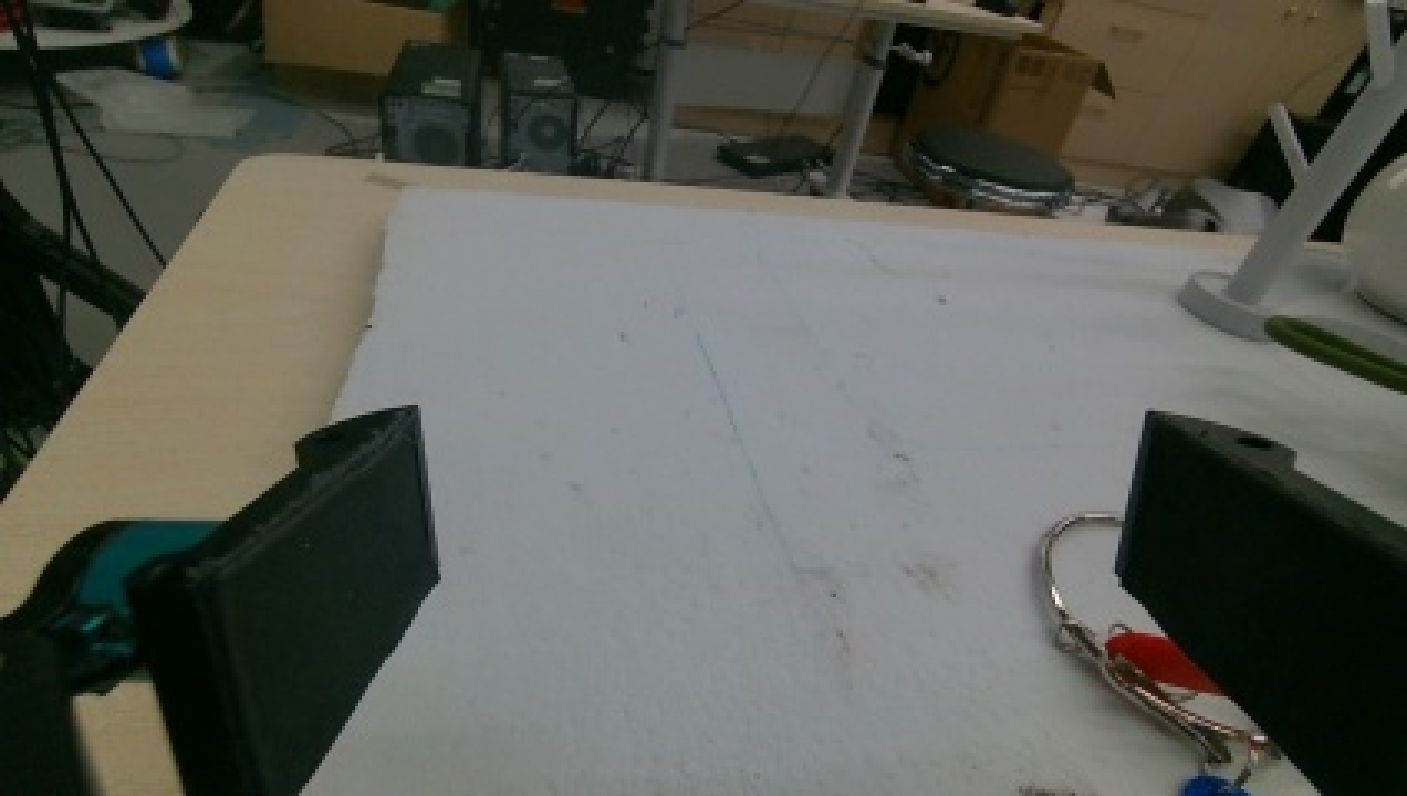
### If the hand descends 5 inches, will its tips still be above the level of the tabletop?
No.

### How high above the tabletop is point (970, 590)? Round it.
0 inches.

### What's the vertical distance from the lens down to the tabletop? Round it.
6 inches.

